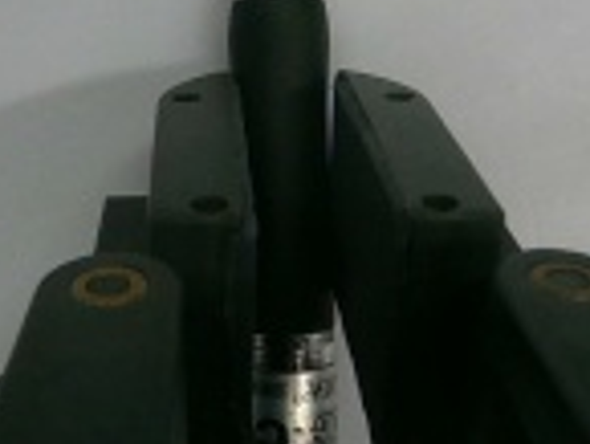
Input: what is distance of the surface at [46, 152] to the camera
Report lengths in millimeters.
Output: 107 millimeters
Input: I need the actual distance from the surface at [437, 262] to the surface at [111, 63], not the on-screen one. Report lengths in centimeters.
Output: 5.1 centimeters
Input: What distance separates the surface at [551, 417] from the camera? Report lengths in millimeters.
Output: 66 millimeters
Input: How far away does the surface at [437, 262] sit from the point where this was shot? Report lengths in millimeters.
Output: 80 millimeters
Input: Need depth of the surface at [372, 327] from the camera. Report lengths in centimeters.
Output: 8.8 centimeters
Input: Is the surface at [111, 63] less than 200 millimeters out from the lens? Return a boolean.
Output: true
